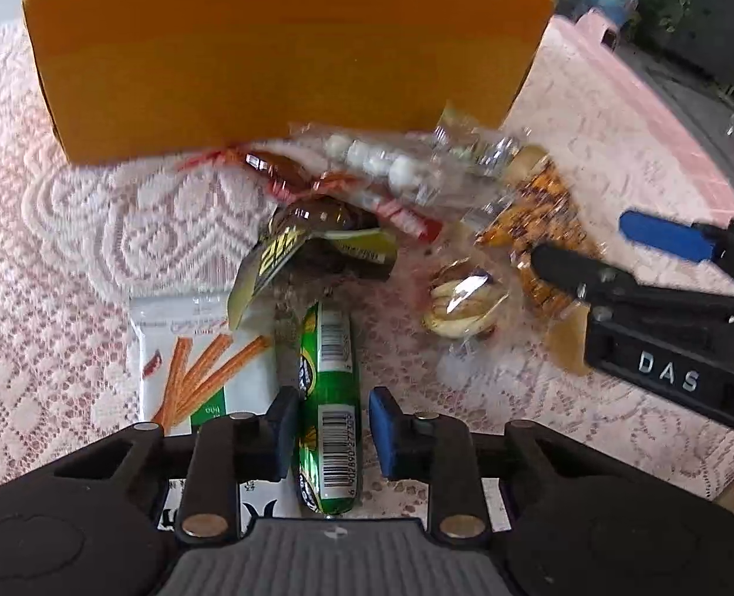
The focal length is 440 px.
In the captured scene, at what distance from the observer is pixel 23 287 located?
168mm

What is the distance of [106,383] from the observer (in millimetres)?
159

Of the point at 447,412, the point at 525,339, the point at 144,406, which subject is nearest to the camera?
the point at 144,406

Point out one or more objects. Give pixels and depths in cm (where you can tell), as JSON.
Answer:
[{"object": "green sausage-shaped packet", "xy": [328, 371], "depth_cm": 14.3}, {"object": "corn pack", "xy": [538, 219], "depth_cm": 21.1}, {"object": "dark green-brown packet", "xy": [321, 236], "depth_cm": 15.0}, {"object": "clear nut packet", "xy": [463, 300]}, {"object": "open orange box", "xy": [275, 66], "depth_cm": 20.2}]

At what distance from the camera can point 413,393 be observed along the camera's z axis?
7.33 inches

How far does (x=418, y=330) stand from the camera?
0.203m

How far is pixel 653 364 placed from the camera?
10.9 cm

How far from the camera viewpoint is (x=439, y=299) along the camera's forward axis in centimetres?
18.3

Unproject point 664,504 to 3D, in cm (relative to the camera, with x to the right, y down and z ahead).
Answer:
(5.4, 3.6, 5.8)

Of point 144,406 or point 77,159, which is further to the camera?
point 77,159

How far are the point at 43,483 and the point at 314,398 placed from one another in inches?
3.57

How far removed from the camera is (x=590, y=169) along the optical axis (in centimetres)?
31.0

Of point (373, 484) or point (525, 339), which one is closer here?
point (373, 484)

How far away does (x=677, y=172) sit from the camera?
0.358 metres

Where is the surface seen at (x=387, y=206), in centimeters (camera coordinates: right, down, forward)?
(0.9, -3.9, 18.6)

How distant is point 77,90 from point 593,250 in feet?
0.945

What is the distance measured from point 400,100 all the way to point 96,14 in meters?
0.179

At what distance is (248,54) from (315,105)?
5.4 centimetres
